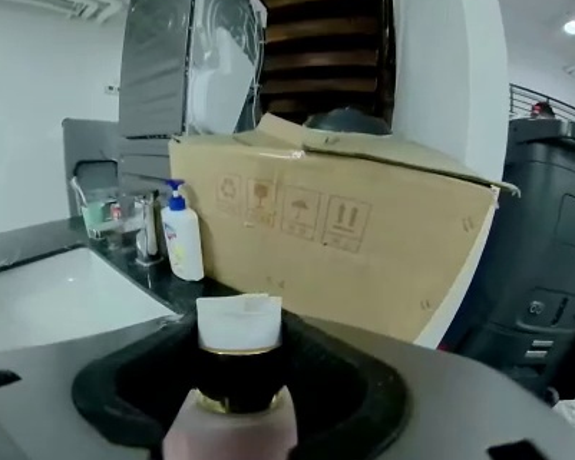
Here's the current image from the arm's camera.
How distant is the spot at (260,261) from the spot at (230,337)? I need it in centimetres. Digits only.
27.4
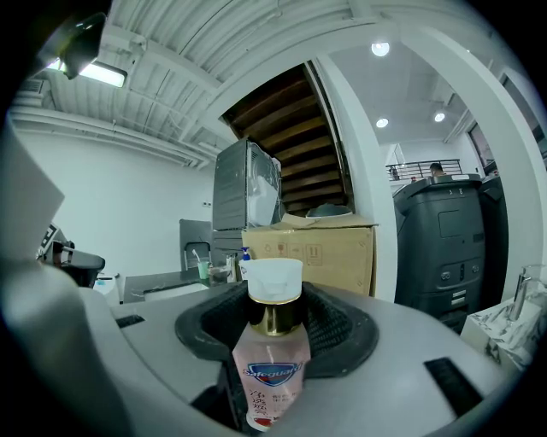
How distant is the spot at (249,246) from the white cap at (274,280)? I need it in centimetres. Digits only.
49.1
